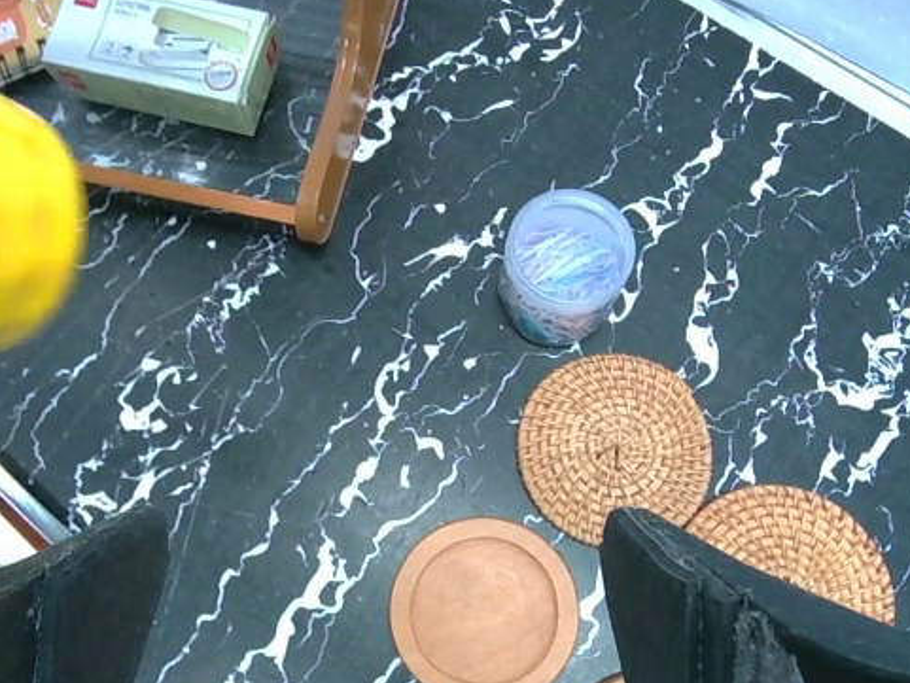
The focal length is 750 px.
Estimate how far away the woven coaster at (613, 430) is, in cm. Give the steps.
Actual span ≈ 9.5 cm
Edges: (520, 469), (704, 423)
Span in the image = √((704 − 520)² + (469 − 423)²) = 190 px
Depth = focal length × actual span / span in the image = 750 × 9.5 / 190 = 37.5 cm
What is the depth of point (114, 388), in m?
0.386
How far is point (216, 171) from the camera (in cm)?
41.3
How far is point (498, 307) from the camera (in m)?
0.394
